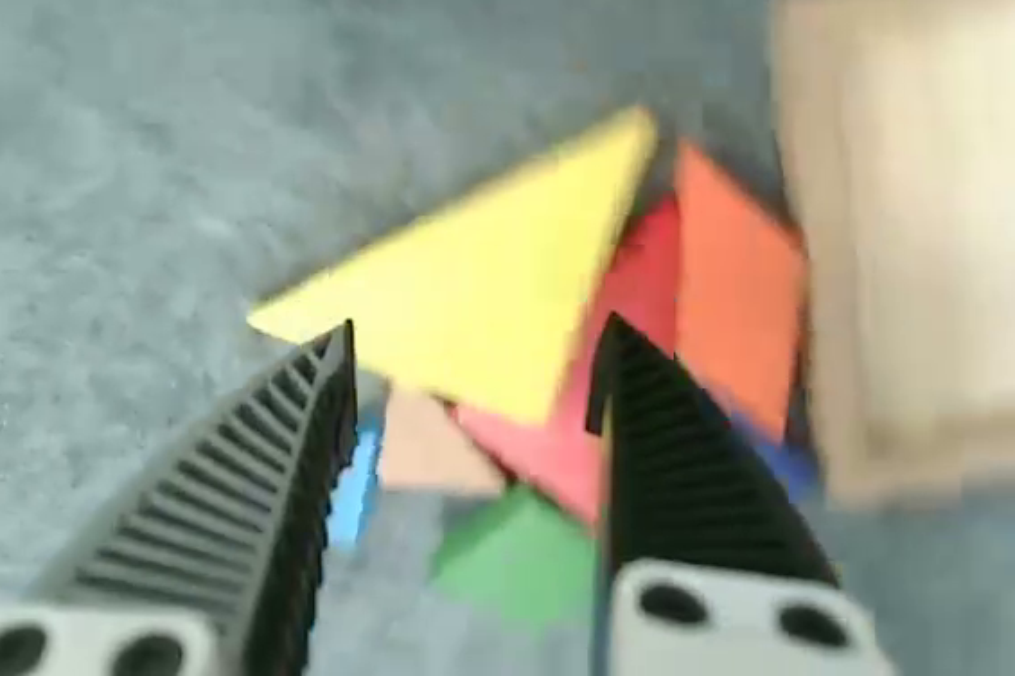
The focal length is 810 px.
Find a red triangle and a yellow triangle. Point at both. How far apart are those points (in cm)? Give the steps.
Red triangle: pixel (554, 455), depth ~ 18.8 cm
Yellow triangle: pixel (466, 302), depth ~ 17.4 cm
Difference across the image ~ 4.2 cm
Depth difference = 18.8 - 17.4 = 1.4 cm
Total distance = sqrt(difference across the image**2 + depth difference**2) = sqrt(4.2**2 + 1.4**2) = 4.4 cm
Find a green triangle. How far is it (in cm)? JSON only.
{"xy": [518, 560], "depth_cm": 19.9}
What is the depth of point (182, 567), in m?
0.081
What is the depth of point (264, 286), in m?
0.185
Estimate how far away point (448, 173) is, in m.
0.175
